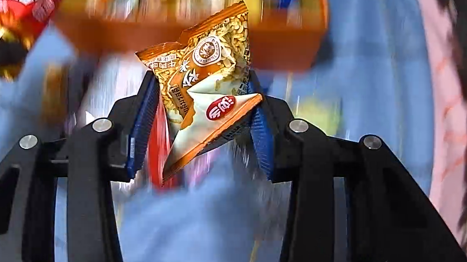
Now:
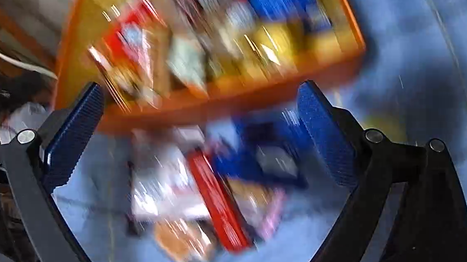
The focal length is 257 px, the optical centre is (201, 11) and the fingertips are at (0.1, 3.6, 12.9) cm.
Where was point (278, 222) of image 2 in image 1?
[205, 174]
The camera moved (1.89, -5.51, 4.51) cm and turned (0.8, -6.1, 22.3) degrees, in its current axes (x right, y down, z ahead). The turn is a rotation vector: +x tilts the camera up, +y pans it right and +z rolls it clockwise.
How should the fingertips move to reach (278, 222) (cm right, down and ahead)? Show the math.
In image 1: (205, 174)
Lens distortion: too large to triangulate
Depth by eye ≈ 18.7 cm
Right of the camera ≈ 8.0 cm
Down from the camera ≈ 21.9 cm
Offset = (right, down, depth) - fingertips = (8.0, 21.9, 18.7) - (0.1, 3.6, 12.9) = (7.9, 18.3, 5.8) cm
Is that point where the fingertips would close? no
